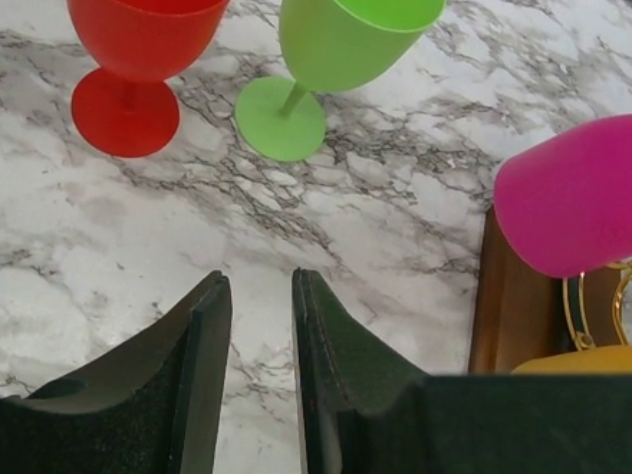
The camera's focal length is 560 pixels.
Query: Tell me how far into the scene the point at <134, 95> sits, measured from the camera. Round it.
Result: 39 cm.
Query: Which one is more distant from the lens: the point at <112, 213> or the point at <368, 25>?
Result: The point at <112, 213>.
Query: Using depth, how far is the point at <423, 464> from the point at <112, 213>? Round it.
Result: 36 cm.
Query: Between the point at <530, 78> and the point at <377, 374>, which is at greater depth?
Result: The point at <530, 78>.
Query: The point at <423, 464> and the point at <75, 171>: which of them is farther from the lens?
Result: The point at <75, 171>.
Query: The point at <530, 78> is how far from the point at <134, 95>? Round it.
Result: 39 cm.
